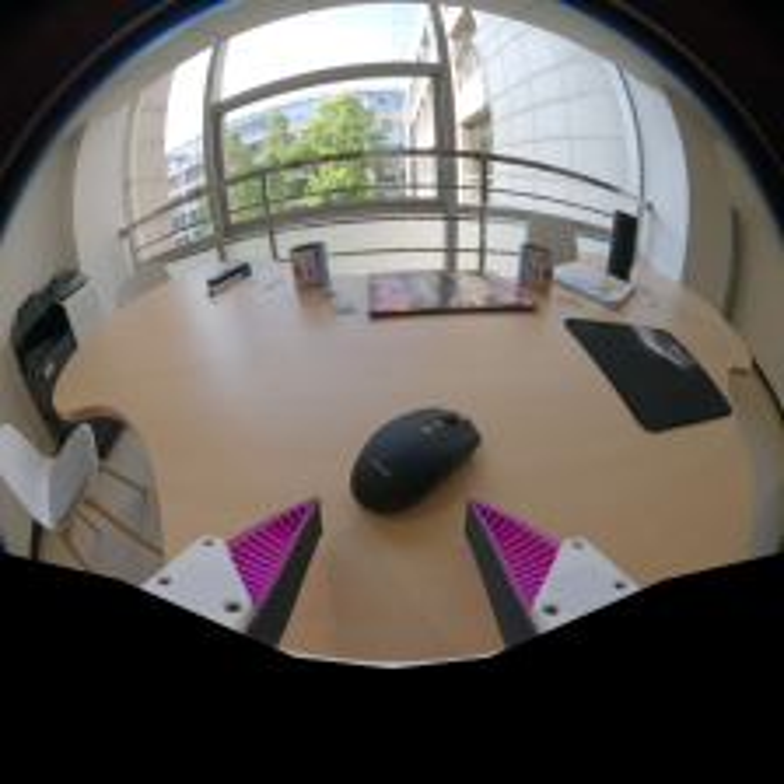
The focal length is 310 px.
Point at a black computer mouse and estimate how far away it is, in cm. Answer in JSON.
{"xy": [414, 456], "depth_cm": 20.2}
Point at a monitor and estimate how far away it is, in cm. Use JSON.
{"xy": [621, 246], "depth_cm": 60.0}
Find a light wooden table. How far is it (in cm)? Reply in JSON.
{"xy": [281, 369], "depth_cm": 35.3}
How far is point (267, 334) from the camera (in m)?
0.427
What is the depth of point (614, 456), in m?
0.222
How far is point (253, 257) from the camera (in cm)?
177.0
